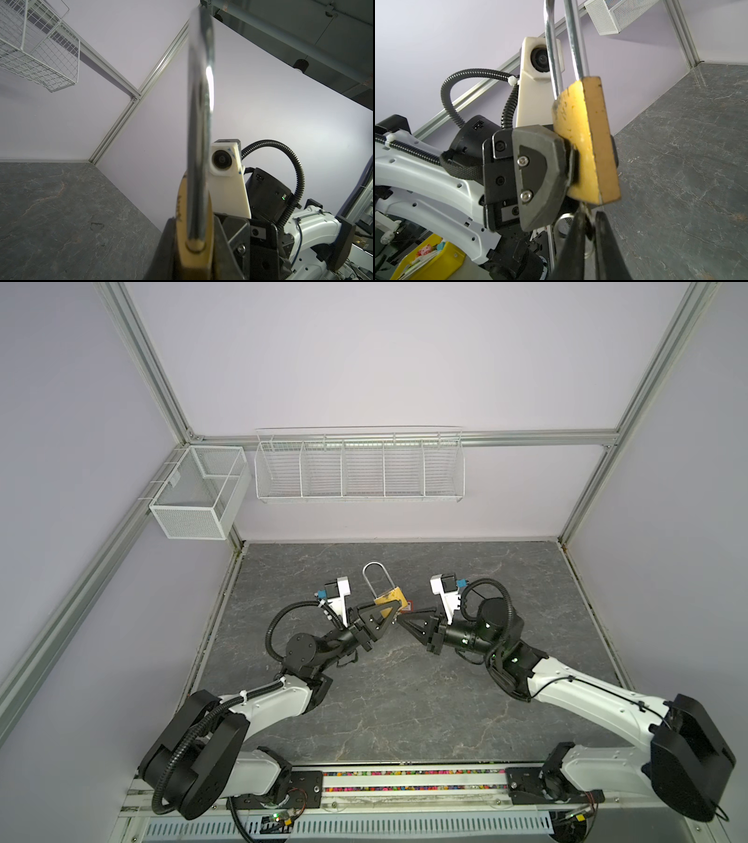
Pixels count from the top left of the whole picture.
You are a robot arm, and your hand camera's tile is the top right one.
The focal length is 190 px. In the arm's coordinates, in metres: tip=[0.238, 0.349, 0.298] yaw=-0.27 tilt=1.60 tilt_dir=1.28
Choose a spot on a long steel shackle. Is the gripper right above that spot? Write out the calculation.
Long steel shackle: pixel (576, 30)
Spot straight below the gripper: (587, 222)
Gap right in the picture ≈ 0.041 m, ignoring height (the point only appears left of the landing spot because of the viewpoint)
Gap up in the picture ≈ 0.027 m
Picture right, in the arm's axes = (cos(yaw), sin(yaw)) = (cos(-0.27), sin(-0.27)) = (0.964, -0.267)
Picture up, in the arm's axes = (-sin(yaw), cos(yaw)) = (0.267, 0.964)
Move = gap right × picture right + gap up × picture up = 0.041 × (0.964, -0.267) + 0.027 × (0.267, 0.964) = (0.047, 0.015) m
Target = tip + move = (0.238, 0.349) + (0.047, 0.015) = (0.285, 0.364) m
Distance to move = √(0.047² + 0.015²) = 0.049 m
Lined up (within 0.02 m)? 0.049 ≥ 0.02, so no
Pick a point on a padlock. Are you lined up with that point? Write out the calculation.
Padlock: pixel (584, 139)
Spot straight below the gripper: (587, 222)
Gap right in the picture ≈ 0.025 m
Gap up in the picture ≈ -0.001 m
Picture right, in the arm's axes = (cos(yaw), sin(yaw)) = (cos(-0.27), sin(-0.27)) = (0.964, -0.267)
Picture up, in the arm's axes = (-sin(yaw), cos(yaw)) = (0.267, 0.964)
Move = gap right × picture right + gap up × picture up = 0.025 × (0.964, -0.267) + (-0.001) × (0.267, 0.964) = (0.024, -0.008) m
Target = tip + move = (0.238, 0.349) + (0.024, -0.008) = (0.262, 0.341) m
Distance to move = √(0.024² + (-0.008)²) = 0.025 m
Lined up (within 0.02 m)? 0.025 ≥ 0.02, so no
